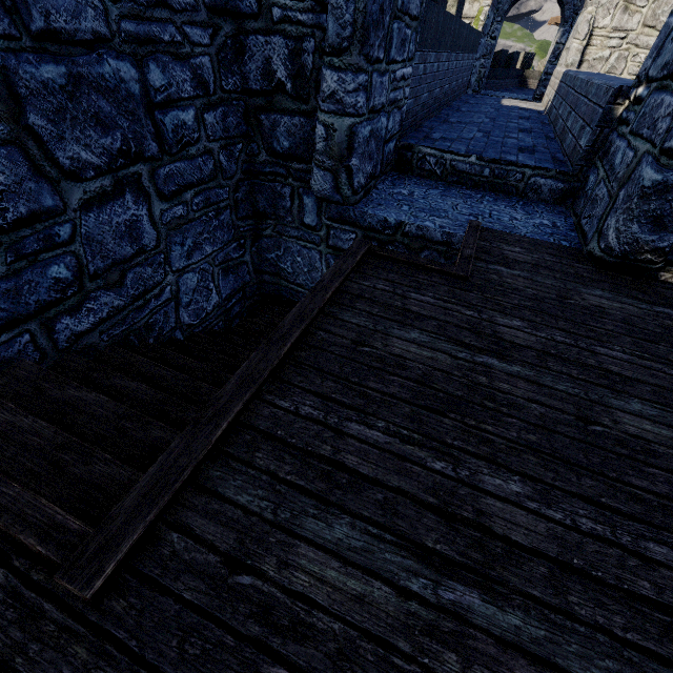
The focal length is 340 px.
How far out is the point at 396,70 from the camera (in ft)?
14.1

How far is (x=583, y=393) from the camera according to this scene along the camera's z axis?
2.26m

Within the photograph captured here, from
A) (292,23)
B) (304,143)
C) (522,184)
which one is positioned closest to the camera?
(292,23)

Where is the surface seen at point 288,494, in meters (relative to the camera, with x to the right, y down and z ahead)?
(-0.23, 0.76, 1.61)

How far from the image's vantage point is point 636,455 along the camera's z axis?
1933 millimetres

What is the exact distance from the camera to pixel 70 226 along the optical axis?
2812mm

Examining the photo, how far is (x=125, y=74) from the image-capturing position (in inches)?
112

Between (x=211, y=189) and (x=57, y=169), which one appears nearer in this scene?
(x=57, y=169)

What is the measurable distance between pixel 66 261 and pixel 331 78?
307cm

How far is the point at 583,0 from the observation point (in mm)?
11094

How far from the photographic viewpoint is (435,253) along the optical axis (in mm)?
4391

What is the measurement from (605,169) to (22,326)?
6306 mm

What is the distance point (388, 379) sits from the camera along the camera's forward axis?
222 cm

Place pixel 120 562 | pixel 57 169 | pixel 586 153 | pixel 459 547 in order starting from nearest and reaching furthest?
pixel 120 562
pixel 459 547
pixel 57 169
pixel 586 153

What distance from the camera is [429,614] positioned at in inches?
51.8

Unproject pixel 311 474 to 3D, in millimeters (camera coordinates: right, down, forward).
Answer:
(-125, 697, 1696)

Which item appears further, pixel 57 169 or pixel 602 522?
pixel 57 169

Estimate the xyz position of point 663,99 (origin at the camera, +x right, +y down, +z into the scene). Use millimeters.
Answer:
(3142, -2282, 3238)

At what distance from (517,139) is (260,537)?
8.02 m

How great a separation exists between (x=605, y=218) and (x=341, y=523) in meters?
4.16

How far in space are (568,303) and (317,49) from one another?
3634mm

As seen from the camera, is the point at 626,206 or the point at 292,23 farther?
the point at 292,23

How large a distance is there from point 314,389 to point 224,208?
3446 mm
